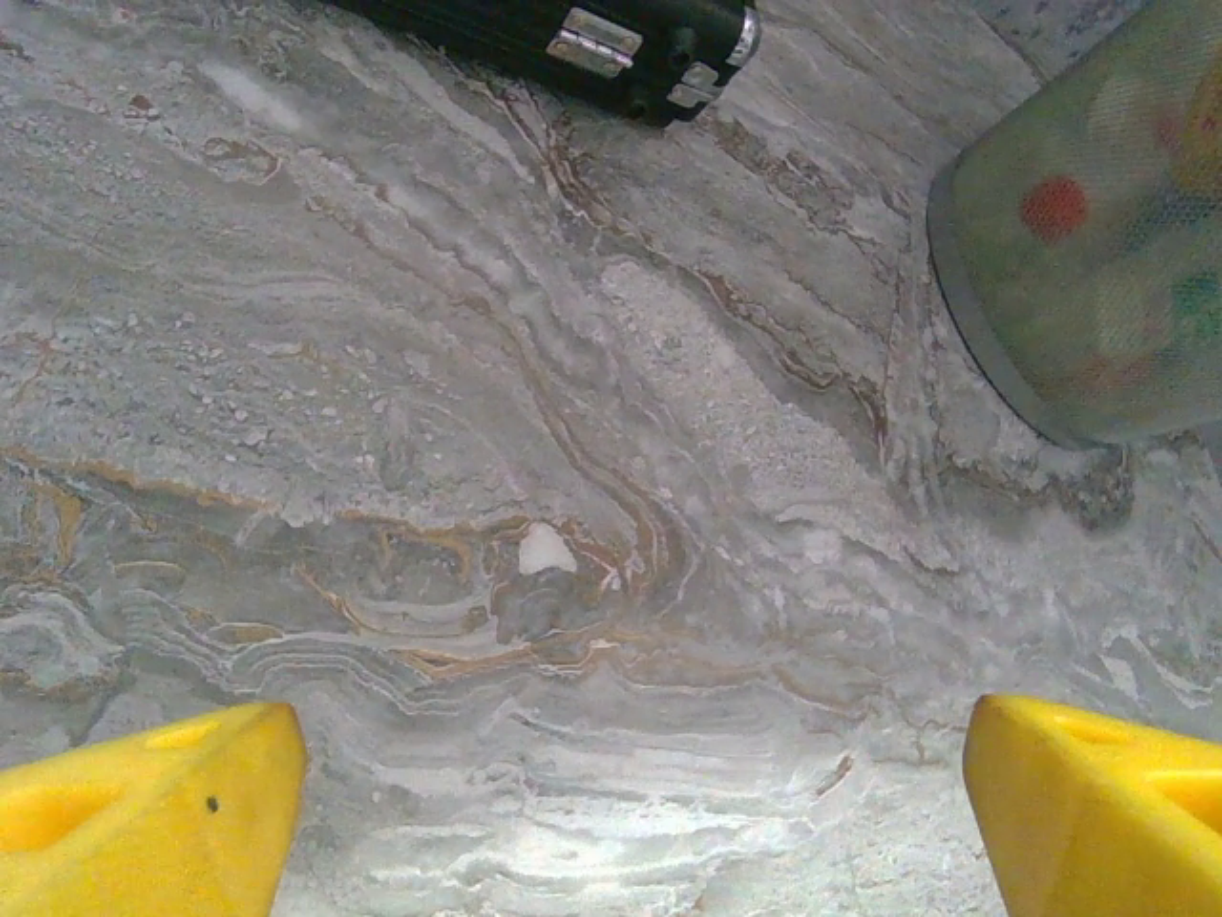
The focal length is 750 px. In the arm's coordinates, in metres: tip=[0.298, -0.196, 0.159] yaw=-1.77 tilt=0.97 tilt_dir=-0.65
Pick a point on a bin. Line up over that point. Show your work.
Bin: at (1075, 220)
Going straight down, the gripper lands at: (354, 753)
Gap right in the picture ~ 0.304 m
Gap up in the picture ~ 0.254 m
Picture right, in the arm's axes = (cos(yaw), sin(yaw)) = (cos(-1.77), sin(-1.77)) = (-0.198, -0.980)
Picture up, in the arm's axes = (-sin(yaw), cos(yaw)) = (0.980, -0.198)
Move = gap right * picture right + gap up * picture up = 0.304 * (-0.198, -0.980) + 0.254 * (0.980, -0.198) = (0.189, -0.348) m
New position = tip + move = (0.298, -0.196) + (0.189, -0.348) = (0.487, -0.544) m
Length of the move = sqrt(0.189**2 + (-0.348)**2) = 0.396 m
Lined up already (within 0.02 m)? 0.396 >= 0.02, so no
